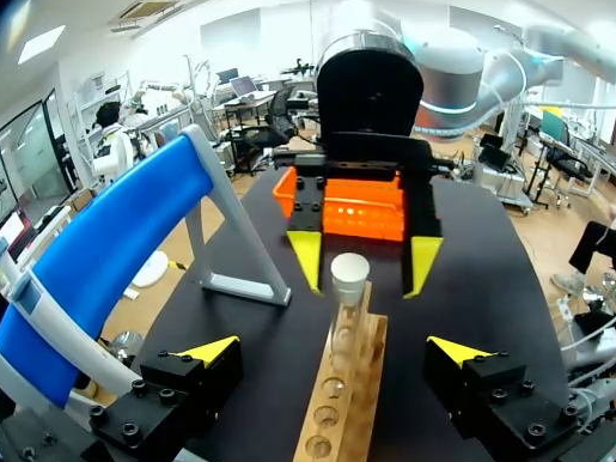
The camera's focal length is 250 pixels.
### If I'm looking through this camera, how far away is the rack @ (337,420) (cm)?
17.5

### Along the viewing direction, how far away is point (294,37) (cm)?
402.3

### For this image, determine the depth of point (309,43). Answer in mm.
4047

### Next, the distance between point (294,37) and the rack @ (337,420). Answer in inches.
220.8

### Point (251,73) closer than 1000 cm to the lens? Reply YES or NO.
YES.

